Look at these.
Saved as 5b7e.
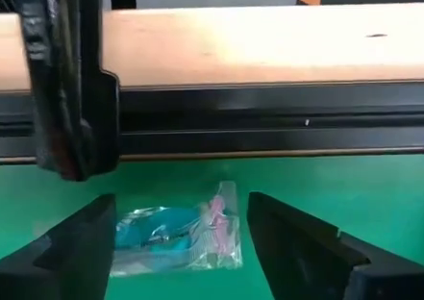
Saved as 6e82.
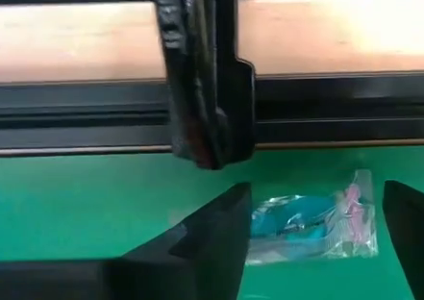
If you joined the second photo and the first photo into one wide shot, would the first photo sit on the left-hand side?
no
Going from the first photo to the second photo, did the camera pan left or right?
left
